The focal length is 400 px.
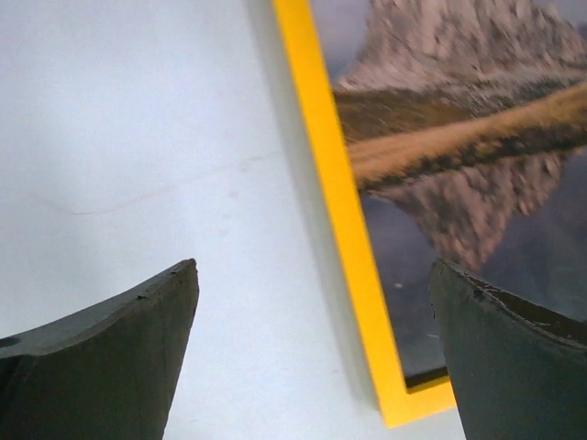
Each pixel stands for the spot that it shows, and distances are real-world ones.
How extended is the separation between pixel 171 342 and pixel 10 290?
0.657 feet

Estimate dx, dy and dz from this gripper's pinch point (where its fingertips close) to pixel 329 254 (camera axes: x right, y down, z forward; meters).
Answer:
(0.018, 0.005, 0.124)

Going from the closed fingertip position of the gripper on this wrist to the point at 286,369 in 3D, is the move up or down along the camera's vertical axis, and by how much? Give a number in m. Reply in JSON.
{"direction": "down", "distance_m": 0.087}

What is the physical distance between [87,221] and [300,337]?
0.16 metres

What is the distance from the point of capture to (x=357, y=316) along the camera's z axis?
26.8 centimetres

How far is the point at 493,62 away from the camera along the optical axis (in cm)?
25.9

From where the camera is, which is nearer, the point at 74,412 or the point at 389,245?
the point at 74,412

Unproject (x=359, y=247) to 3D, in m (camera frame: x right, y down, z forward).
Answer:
(0.044, 0.019, 0.264)

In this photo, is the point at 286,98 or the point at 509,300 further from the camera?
the point at 286,98

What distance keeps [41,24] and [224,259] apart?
0.18 m

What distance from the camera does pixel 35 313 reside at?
0.27 m

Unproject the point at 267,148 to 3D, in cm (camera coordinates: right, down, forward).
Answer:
(-1.7, -4.7, 26.3)

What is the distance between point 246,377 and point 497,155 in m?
0.23

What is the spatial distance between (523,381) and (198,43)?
25.2 cm

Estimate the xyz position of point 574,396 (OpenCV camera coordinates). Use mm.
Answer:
(48, 30, 63)

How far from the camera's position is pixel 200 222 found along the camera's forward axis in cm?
26.6

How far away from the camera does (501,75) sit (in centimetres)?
26.0

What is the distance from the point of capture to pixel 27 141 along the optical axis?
0.836 feet

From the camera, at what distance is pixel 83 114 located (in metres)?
0.26

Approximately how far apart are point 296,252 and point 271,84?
11.3 centimetres

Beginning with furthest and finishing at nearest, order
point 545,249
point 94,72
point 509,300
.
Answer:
point 545,249, point 94,72, point 509,300

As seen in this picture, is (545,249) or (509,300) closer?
(509,300)

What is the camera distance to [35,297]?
26.6 centimetres

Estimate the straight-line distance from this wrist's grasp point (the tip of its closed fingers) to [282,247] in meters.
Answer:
0.12

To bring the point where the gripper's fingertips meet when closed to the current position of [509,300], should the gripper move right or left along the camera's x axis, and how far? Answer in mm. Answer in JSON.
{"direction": "right", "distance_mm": 49}

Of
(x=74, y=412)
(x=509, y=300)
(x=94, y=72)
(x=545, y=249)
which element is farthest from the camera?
(x=545, y=249)

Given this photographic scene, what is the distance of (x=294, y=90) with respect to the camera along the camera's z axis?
26.0cm
